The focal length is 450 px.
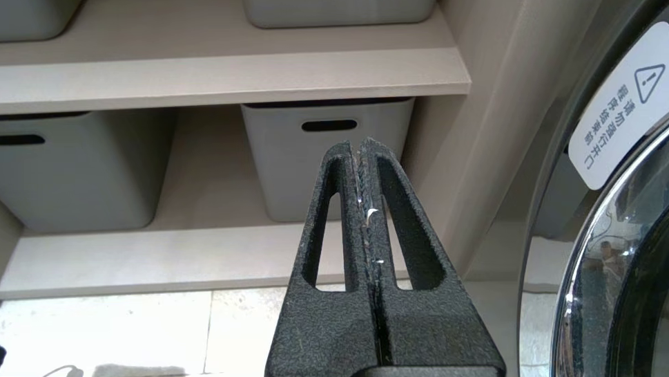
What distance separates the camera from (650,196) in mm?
215

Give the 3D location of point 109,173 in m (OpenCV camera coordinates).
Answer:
(-0.348, -0.023, 0.667)

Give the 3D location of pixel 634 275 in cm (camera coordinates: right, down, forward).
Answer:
(15.9, 4.6, 23.8)

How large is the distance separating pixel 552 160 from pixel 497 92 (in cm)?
12.2

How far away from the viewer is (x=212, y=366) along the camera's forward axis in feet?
2.27

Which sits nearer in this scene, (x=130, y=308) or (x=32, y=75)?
(x=32, y=75)

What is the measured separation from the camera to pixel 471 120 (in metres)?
0.46

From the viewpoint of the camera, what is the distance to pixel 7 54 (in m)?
0.48

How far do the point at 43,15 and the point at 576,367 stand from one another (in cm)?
60.1

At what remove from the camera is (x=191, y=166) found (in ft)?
2.93

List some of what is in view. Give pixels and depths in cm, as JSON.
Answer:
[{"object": "washer door", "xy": [656, 277], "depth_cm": 23.1}]

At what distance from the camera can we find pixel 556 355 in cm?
28.8

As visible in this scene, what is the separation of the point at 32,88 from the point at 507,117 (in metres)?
0.48

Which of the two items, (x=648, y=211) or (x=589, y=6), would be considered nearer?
(x=648, y=211)

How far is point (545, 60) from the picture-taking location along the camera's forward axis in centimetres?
36.4

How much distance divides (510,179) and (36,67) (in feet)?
1.76

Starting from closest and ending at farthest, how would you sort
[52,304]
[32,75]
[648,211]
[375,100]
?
1. [648,211]
2. [32,75]
3. [375,100]
4. [52,304]

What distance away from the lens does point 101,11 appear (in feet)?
1.76
